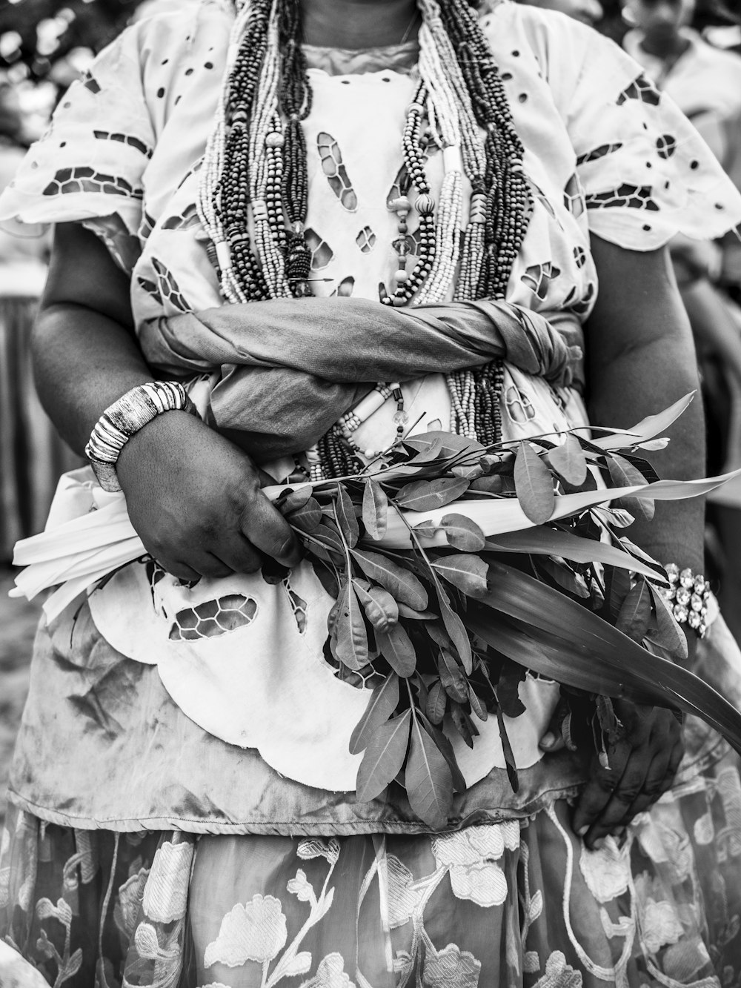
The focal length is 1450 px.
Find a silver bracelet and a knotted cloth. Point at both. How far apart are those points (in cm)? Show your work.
Silver bracelet: pixel (130, 424), depth ~ 107.5 cm
Knotted cloth: pixel (345, 356), depth ~ 105.9 cm
Difference in the image plane ~ 16.6 cm
Depth difference = 107.5 - 105.9 = 1.6 cm
Straight-line distance = sqrt(difference in the image plane**2 + depth difference**2) = sqrt(16.6**2 + 1.6**2) = 16.7 cm
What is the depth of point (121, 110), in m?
1.20
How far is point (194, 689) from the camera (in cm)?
106.2
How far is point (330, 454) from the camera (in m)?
1.09
